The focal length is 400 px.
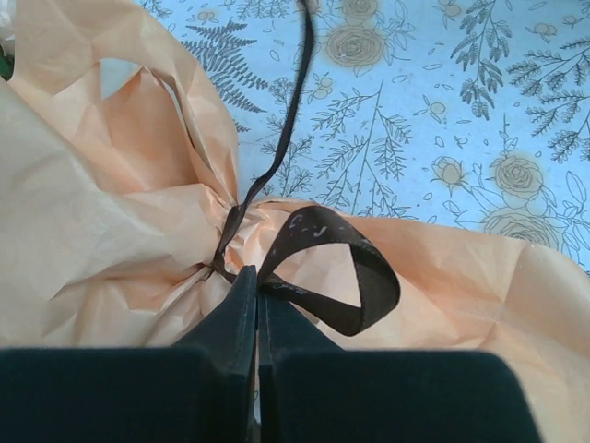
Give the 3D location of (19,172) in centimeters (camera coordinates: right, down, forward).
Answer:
(-10.8, -1.9, 14.8)

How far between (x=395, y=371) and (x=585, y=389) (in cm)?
16.9

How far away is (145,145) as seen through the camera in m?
0.215

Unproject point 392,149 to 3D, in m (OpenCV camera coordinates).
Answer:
(0.061, -0.045, 0.254)

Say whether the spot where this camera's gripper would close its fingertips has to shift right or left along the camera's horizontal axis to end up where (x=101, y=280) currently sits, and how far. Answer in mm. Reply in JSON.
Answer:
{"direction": "left", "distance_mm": 67}

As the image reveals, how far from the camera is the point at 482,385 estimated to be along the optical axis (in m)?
0.033

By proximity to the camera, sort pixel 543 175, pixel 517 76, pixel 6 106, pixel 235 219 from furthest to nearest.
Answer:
pixel 517 76, pixel 543 175, pixel 235 219, pixel 6 106

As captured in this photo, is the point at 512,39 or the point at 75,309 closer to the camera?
the point at 75,309

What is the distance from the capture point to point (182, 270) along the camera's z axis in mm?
172

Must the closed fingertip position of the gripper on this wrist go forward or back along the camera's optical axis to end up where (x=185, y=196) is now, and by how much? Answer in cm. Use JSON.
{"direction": "forward", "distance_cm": 3.3}

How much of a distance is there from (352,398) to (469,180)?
9.31 inches

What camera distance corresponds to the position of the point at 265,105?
274mm

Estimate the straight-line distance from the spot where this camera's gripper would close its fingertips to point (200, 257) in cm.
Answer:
4.1

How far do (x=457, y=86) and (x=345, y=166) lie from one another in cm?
9.6

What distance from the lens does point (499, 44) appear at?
28.2cm

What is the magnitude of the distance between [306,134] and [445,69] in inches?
4.16

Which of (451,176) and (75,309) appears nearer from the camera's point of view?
(75,309)

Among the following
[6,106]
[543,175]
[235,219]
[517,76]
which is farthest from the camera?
[517,76]

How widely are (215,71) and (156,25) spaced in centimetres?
7.6

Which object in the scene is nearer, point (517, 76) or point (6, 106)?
point (6, 106)

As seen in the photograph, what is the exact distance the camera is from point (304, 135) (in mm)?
262

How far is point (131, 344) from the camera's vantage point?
0.544 feet

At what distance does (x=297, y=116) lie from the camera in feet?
0.881

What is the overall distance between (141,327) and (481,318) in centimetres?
14.9

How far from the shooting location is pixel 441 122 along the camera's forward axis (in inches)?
10.23

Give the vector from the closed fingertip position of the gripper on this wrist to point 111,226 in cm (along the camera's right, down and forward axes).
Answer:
(-6.0, -1.8, 0.3)

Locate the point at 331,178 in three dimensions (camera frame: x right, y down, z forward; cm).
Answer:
(2.2, -2.7, 24.9)
